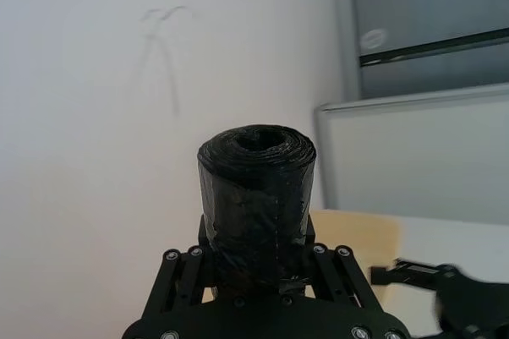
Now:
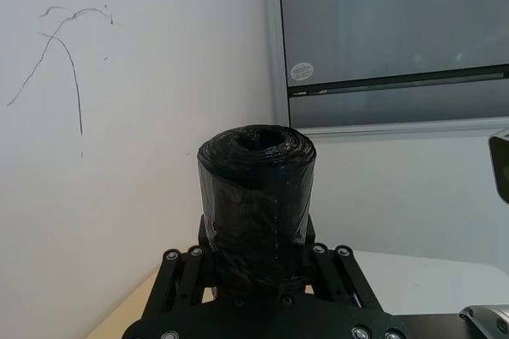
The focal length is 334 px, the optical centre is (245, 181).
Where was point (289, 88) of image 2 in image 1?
[360, 57]
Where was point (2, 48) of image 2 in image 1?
[117, 52]
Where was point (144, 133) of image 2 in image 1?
[225, 113]
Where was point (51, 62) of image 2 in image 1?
[151, 59]
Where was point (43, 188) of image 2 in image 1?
[150, 165]
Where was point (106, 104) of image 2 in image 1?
[194, 90]
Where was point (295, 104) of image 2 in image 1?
[367, 73]
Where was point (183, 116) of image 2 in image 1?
[258, 95]
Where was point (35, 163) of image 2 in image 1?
[144, 144]
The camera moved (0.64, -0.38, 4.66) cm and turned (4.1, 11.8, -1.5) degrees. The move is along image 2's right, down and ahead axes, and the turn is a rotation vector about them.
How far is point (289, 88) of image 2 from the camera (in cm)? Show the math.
Match in image 1: (360, 57)
Lens distortion: small
Without the rotation = (360, 57) rotated by (-4.1, -11.8, 1.5) degrees = (288, 91)
Parallax in y = 91 − 88 = 3 px, too small to triangulate
Estimated depth ≈ 114.6 cm
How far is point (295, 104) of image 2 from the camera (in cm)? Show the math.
Match in image 1: (367, 73)
Lens distortion: small
Without the rotation = (367, 73) rotated by (-4.1, -11.8, 1.5) degrees = (294, 106)
Parallax in y = 106 − 104 = 2 px, too small to triangulate
Estimated depth ≈ 115.5 cm
